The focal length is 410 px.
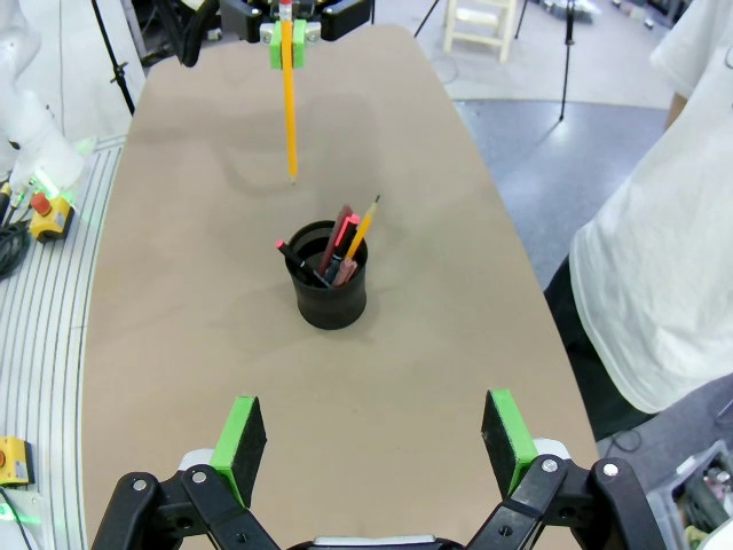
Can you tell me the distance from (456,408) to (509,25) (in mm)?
2817

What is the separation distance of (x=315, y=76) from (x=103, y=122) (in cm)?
156.9

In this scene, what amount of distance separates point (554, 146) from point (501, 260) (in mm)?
1899

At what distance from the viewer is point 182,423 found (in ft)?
1.376

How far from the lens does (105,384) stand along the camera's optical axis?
17.15 inches

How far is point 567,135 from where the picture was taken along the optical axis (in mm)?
2102

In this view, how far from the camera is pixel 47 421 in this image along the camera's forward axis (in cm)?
52.5

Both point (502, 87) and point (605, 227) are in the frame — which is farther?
point (502, 87)

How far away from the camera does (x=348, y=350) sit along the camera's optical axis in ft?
1.535

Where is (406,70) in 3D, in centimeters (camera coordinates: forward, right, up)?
(74.2, 7.6, 42.6)

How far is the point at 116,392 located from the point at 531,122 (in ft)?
7.816

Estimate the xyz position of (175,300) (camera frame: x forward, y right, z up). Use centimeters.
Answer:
(49.4, -24.4, -1.8)

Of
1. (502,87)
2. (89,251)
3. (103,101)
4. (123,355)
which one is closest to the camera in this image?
(123,355)

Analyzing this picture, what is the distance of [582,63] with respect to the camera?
2583mm

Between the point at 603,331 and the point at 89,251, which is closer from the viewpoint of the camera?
the point at 603,331

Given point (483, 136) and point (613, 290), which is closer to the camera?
point (613, 290)

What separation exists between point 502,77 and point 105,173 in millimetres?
2419

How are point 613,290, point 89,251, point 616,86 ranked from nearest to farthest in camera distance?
point 613,290
point 89,251
point 616,86

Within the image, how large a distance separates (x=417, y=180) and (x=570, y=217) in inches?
59.57

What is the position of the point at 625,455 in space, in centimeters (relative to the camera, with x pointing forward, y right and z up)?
(121.5, 93.5, -60.8)

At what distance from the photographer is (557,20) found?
2.989 metres

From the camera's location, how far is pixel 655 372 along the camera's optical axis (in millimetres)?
486

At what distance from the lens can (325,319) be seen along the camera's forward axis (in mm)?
459
